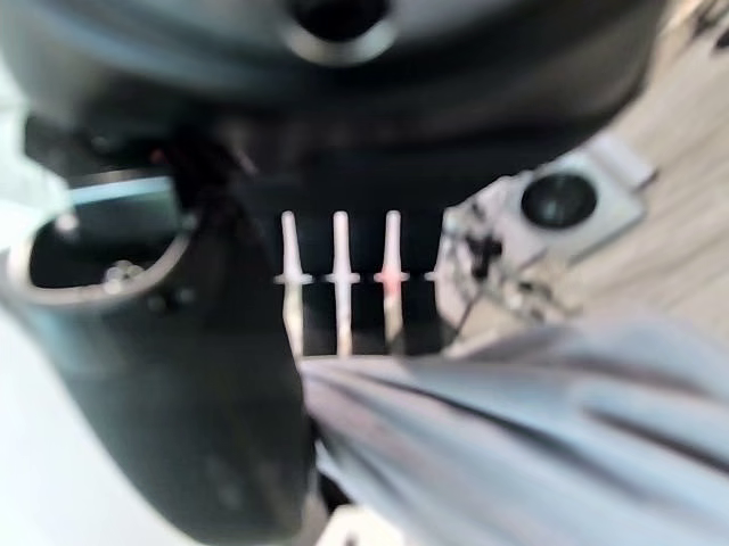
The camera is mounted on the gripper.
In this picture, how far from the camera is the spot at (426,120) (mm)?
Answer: Maybe 57 millimetres.
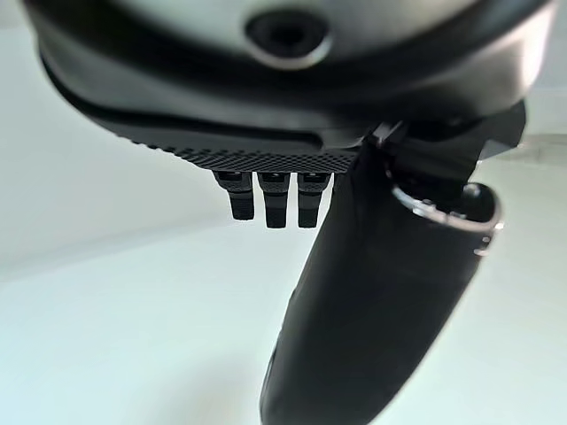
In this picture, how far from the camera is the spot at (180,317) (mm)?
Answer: Maybe 532 millimetres.
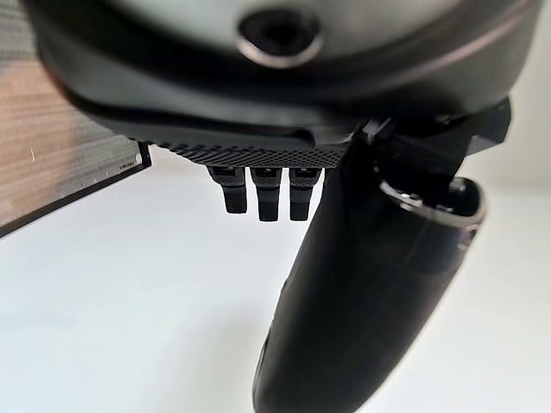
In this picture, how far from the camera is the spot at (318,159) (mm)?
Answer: Maybe 106 millimetres.
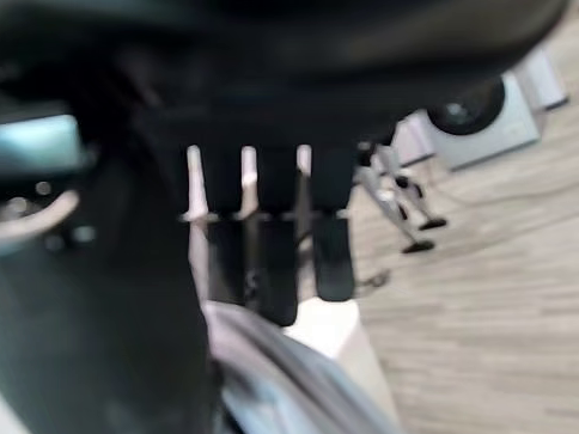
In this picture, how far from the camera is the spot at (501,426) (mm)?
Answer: Maybe 923 millimetres.
